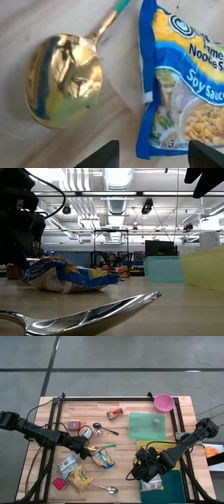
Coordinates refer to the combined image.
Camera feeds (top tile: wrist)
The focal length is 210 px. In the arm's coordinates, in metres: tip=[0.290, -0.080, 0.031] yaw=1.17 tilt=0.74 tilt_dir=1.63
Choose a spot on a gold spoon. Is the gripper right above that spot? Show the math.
Gold spoon: pixel (62, 78)
Spot straight below the gripper: (110, 137)
Gap right in the picture ≈ -0.041 m
Gap up in the picture ≈ 0.036 m
Picture right, in the arm's axes = (cos(yaw), sin(yaw)) = (cos(1.17), sin(1.17)) = (0.390, 0.921)
Picture up, in the arm's axes = (-sin(yaw), cos(yaw)) = (-0.921, 0.390)
Move = gap right × picture right + gap up × picture up = -0.041 × (0.390, 0.921) + 0.036 × (-0.921, 0.390) = (-0.049, -0.024) m
Goal = tip + move = (0.290, -0.080) + (-0.049, -0.024) = (0.241, -0.104) m
Distance to move = √((-0.049)² + (-0.024)²) = 0.055 m
Lined up (within 0.02 m)? 0.055 ≥ 0.02, so no
